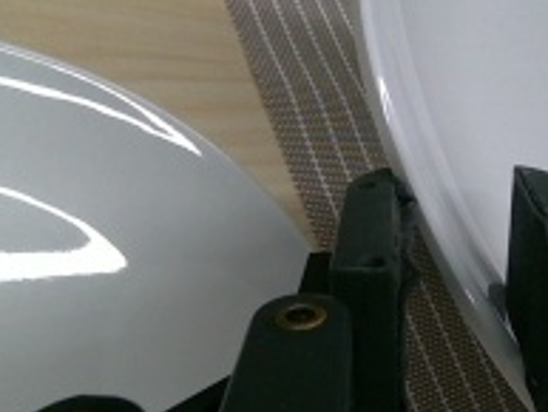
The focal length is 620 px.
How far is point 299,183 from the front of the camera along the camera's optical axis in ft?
0.748

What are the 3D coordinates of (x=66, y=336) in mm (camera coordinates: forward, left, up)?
(166, 49, -32)

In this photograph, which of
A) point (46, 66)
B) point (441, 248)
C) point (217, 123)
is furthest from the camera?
point (217, 123)

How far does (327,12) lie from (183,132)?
0.136m

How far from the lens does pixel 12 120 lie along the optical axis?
0.178 m

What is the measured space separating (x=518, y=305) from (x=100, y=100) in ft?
0.436

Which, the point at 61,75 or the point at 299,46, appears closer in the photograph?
the point at 61,75

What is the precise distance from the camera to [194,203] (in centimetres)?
18.5

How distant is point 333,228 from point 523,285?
139 millimetres

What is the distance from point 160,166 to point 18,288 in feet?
0.153

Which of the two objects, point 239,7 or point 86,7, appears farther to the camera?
point 239,7

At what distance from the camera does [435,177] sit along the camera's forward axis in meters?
0.101

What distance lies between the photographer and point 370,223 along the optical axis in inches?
3.37

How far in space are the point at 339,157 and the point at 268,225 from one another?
69 mm

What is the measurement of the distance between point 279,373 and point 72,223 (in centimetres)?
12.9

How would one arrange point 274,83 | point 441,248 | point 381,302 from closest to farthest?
point 381,302 < point 441,248 < point 274,83

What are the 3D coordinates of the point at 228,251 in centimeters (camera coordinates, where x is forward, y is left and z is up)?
(18.4, 1.2, -1.3)

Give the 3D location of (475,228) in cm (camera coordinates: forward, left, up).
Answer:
(10.2, -3.5, -0.4)

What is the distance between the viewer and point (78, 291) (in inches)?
6.79

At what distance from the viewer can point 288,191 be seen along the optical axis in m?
0.224

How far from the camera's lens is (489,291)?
0.094 metres

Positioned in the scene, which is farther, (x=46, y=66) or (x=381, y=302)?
(x=46, y=66)

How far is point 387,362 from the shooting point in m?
0.075
